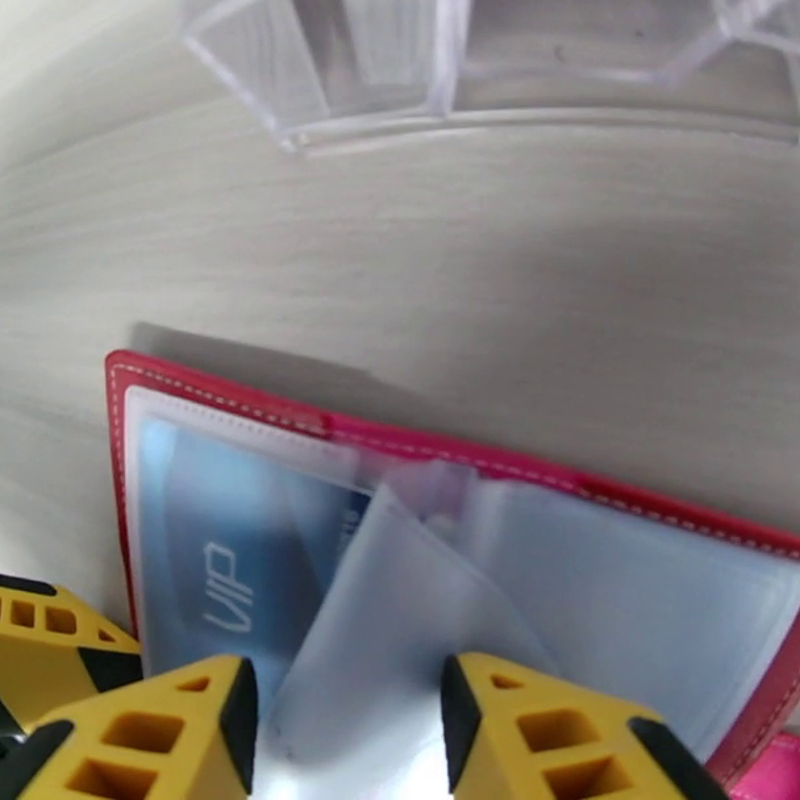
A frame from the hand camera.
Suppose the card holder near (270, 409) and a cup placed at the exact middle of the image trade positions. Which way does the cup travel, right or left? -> left
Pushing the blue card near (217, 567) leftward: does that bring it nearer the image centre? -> no
